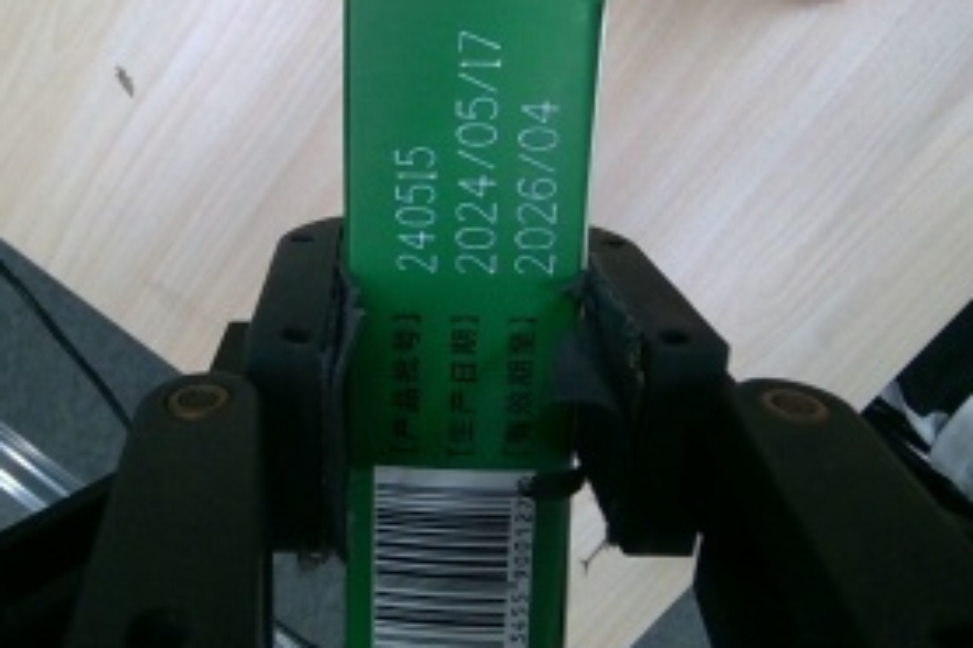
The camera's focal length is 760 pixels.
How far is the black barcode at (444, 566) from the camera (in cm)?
9.4
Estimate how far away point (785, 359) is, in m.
0.357
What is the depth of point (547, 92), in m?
0.087
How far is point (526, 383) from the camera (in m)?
0.093
